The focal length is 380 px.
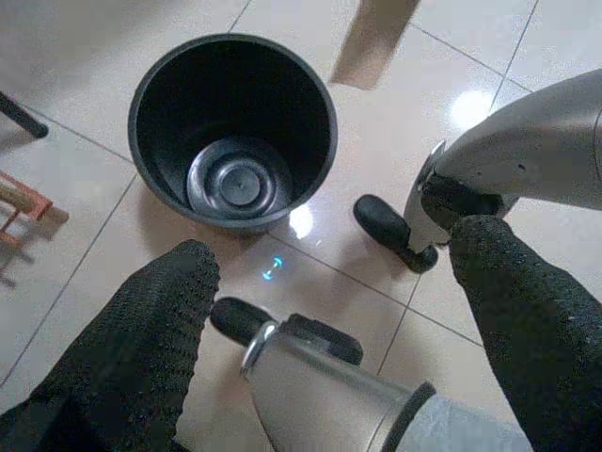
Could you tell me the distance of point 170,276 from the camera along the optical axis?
0.278 feet

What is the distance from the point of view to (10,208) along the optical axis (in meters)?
0.603

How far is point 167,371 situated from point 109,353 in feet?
0.042

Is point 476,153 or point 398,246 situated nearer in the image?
point 476,153

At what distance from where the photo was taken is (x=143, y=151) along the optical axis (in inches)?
18.20

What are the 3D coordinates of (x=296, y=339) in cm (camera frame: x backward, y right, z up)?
(-28.3, -0.6, -8.4)

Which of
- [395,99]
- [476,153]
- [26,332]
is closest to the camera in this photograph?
[476,153]

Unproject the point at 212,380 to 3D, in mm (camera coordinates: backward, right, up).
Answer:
(-619, -151, -252)

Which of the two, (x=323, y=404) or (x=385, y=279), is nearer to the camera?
(x=323, y=404)

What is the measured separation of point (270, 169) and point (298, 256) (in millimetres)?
161

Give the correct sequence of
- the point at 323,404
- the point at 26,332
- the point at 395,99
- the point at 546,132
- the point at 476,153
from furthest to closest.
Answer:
the point at 395,99 → the point at 26,332 → the point at 476,153 → the point at 546,132 → the point at 323,404

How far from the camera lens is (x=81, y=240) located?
61.5 centimetres

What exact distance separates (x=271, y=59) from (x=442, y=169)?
270 mm

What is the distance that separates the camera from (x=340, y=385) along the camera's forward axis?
211 mm

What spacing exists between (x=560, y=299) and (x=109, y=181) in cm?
68.2

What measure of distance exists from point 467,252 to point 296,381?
16.0 cm

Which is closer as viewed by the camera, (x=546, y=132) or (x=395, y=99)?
(x=546, y=132)

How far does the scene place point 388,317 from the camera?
0.683m

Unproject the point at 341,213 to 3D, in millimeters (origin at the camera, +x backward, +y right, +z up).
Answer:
(-694, 66, 22)

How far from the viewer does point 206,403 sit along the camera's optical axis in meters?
0.613

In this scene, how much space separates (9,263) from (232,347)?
1.214 feet

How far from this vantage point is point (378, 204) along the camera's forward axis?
68.9 centimetres

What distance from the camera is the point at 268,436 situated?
0.237 m
